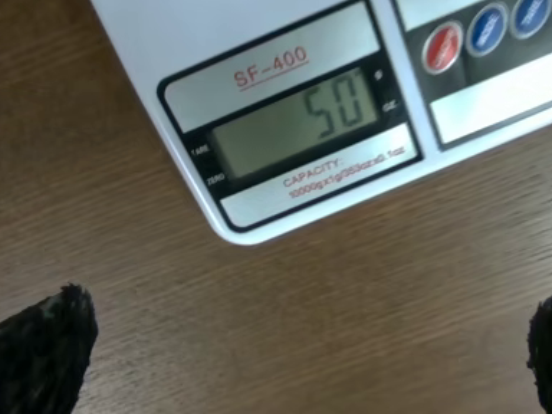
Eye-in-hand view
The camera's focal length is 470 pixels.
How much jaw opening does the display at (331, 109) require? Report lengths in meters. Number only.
0.018
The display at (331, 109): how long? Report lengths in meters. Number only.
0.050
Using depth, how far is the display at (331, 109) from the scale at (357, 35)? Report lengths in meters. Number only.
0.024
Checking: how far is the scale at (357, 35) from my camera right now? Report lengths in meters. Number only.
0.138
